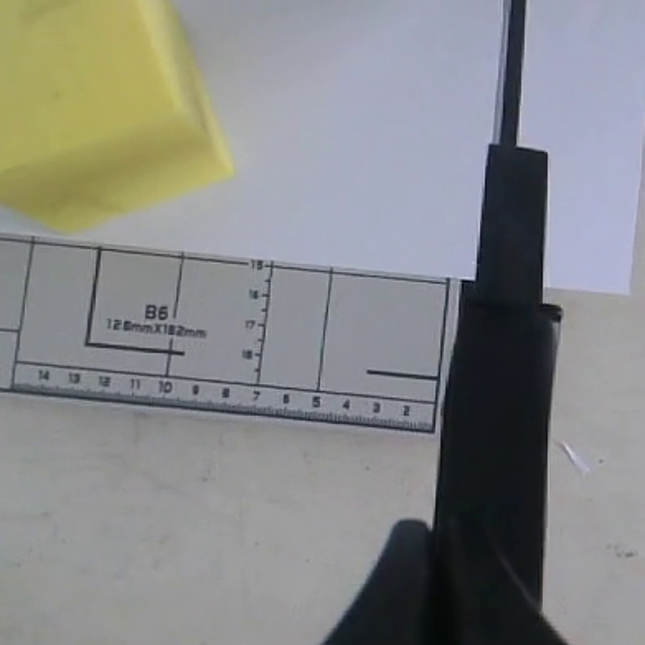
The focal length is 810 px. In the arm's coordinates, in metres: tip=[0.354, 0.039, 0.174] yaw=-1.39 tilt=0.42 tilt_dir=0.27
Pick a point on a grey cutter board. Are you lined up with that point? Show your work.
Grey cutter board: pixel (33, 317)
Where the gripper would land: (449, 478)
Offset right in the picture ≈ -0.140 m
Offset up in the picture ≈ 0.053 m
Picture right, in the arm's axes = (cos(yaw), sin(yaw)) = (cos(-1.39), sin(-1.39)) = (0.180, -0.984)
Picture up, in the arm's axes = (-sin(yaw), cos(yaw)) = (0.984, 0.180)
Move = offset right * picture right + offset up * picture up = -0.140 * (0.180, -0.984) + 0.053 * (0.984, 0.180) = (0.027, 0.147) m
Goal = tip + move = (0.354, 0.039) + (0.027, 0.147) = (0.381, 0.186) m
Length of the move = sqrt(0.027^2 + 0.147^2) = 0.149 m
Lined up (within 0.02 m)? 0.149 >= 0.02, so no
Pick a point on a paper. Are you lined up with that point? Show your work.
Paper: pixel (355, 108)
Where the gripper would land: (449, 478)
Offset right in the picture ≈ -0.035 m
Offset up in the picture ≈ 0.126 m
Picture right, in the arm's axes = (cos(yaw), sin(yaw)) = (cos(-1.39), sin(-1.39)) = (0.180, -0.984)
Picture up, in the arm's axes = (-sin(yaw), cos(yaw)) = (0.984, 0.180)
Move = offset right * picture right + offset up * picture up = -0.035 * (0.180, -0.984) + 0.126 * (0.984, 0.180) = (0.118, 0.057) m
Goal = tip + move = (0.354, 0.039) + (0.118, 0.057) = (0.472, 0.096) m
Length of the move = sqrt(0.118^2 + 0.057^2) = 0.131 m
Lined up (within 0.02 m)? 0.131 >= 0.02, so no
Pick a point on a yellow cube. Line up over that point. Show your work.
Yellow cube: pixel (80, 122)
Where the gripper would land: (449, 478)
Offset right in the picture ≈ -0.099 m
Offset up in the picture ≈ 0.098 m
Picture right, in the arm's axes = (cos(yaw), sin(yaw)) = (cos(-1.39), sin(-1.39)) = (0.180, -0.984)
Picture up, in the arm's axes = (-sin(yaw), cos(yaw)) = (0.984, 0.180)
Move = offset right * picture right + offset up * picture up = -0.099 * (0.180, -0.984) + 0.098 * (0.984, 0.180) = (0.079, 0.115) m
Goal = tip + move = (0.354, 0.039) + (0.079, 0.115) = (0.433, 0.154) m
Length of the move = sqrt(0.079^2 + 0.115^2) = 0.140 m
Lined up to begin with (within 0.02 m)? 0.140 >= 0.02, so no
